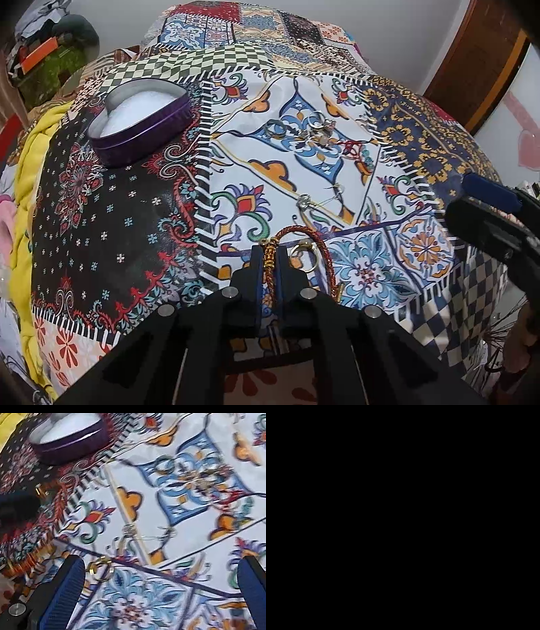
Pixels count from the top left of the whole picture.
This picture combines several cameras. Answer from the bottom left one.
Prompt: From the camera's viewpoint, is pixel (126, 557) closer in than pixel (234, 465)?
Response: Yes

Prompt: Compute the norm of the vector from pixel (235, 428) to pixel (234, 465). [cm] A rough figure will do. Number only.
Response: 4

Prompt: Can you tell how far pixel (101, 471) is from the camera, in cm? A rough figure will do. Number only.
Response: 25

